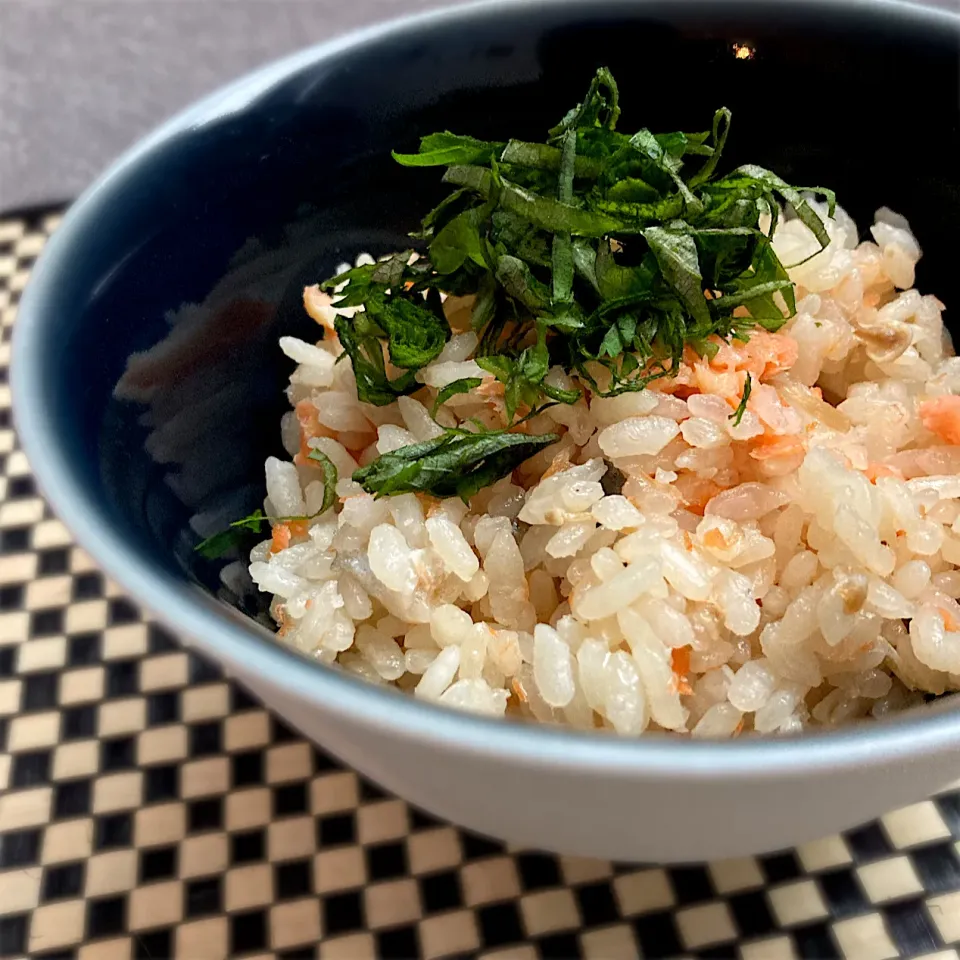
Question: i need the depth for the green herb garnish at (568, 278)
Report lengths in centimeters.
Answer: 13.4cm

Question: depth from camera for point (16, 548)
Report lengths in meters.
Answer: 0.163m

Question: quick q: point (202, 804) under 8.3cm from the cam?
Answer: nope

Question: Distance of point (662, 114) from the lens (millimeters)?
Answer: 160mm

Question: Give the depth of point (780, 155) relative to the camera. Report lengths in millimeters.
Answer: 159mm

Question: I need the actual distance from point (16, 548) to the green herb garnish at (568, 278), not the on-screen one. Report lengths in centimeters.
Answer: 6.9cm

